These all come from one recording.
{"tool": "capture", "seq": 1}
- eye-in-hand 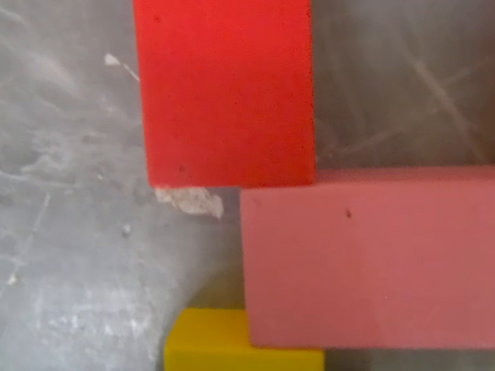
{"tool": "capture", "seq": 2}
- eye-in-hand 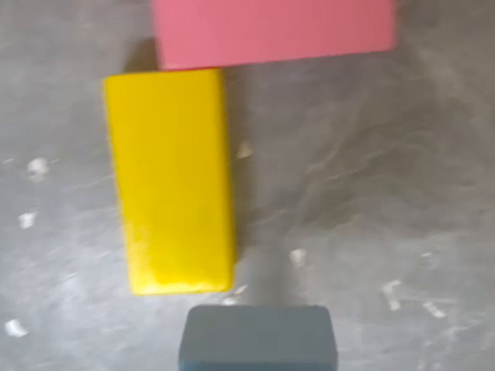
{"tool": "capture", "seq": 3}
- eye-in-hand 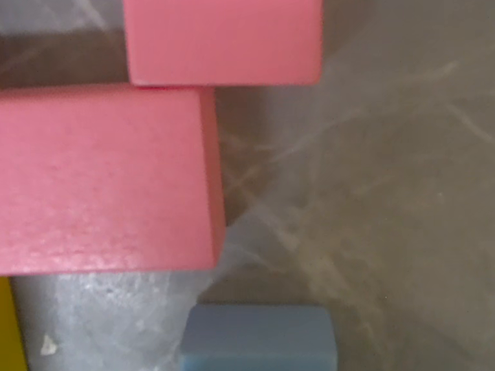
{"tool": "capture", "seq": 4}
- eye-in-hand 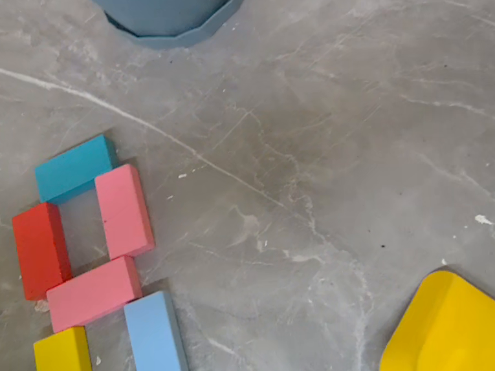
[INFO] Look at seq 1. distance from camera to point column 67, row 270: 100 millimetres
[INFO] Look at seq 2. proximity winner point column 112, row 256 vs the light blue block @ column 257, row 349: The light blue block @ column 257, row 349
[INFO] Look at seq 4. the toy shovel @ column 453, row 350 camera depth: 251 millimetres
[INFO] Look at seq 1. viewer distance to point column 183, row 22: 72 millimetres
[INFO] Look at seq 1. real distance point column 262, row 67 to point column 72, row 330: 72 millimetres
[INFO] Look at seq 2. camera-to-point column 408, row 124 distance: 131 millimetres
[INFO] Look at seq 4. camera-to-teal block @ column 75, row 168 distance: 333 millimetres
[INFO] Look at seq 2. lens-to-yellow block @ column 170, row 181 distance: 123 millimetres
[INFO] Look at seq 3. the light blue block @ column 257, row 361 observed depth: 78 millimetres
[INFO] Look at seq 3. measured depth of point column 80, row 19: 77 millimetres
